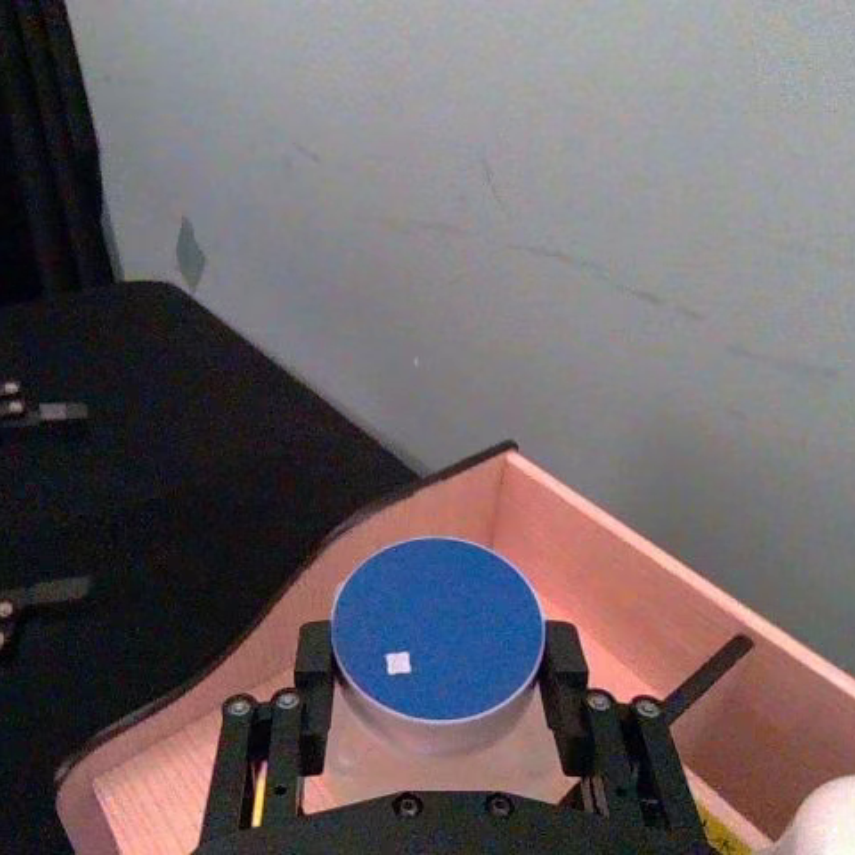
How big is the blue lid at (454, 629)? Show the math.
Real size ≈ 4.5 cm
Opposite edges: (332, 629), (544, 629)
Size in pixels = 544 − 332 = 212 px
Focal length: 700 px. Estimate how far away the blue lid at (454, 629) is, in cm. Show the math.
Distance from the camera = focal length × real size / size in pixels = 700 × 4.5 / 212 = 14.9 cm
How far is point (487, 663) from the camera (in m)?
0.14
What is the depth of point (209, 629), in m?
0.37
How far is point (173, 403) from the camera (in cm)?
54.8
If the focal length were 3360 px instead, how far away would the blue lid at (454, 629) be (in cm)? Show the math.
Distance from the camera = focal length × real size / size in pixels = 3360 × 4.5 / 212 = 71.3 cm
